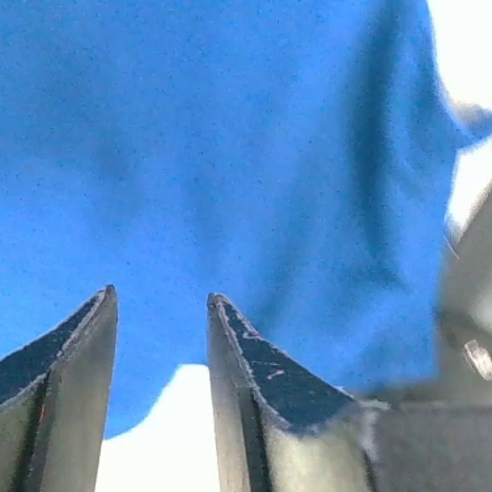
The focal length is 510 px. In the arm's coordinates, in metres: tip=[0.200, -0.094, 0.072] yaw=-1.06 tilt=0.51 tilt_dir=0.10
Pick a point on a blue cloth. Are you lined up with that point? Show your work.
Blue cloth: pixel (21, 118)
Going straight down, the gripper lands at: (131, 218)
Offset right in the picture ~ -0.039 m
Offset up in the picture ~ 0.043 m
Picture right, in the arm's axes = (cos(yaw), sin(yaw)) = (cos(-1.06), sin(-1.06)) = (0.489, -0.872)
Picture up, in the arm's axes = (-sin(yaw), cos(yaw)) = (0.872, 0.489)
Move = offset right * picture right + offset up * picture up = -0.039 * (0.489, -0.872) + 0.043 * (0.872, 0.489) = (0.018, 0.055) m
New position = tip + move = (0.200, -0.094) + (0.018, 0.055) = (0.218, -0.039) m
Distance to move = sqrt(0.018**2 + 0.055**2) = 0.058 m
Lined up (within 0.02 m)? 0.058 >= 0.02, so no
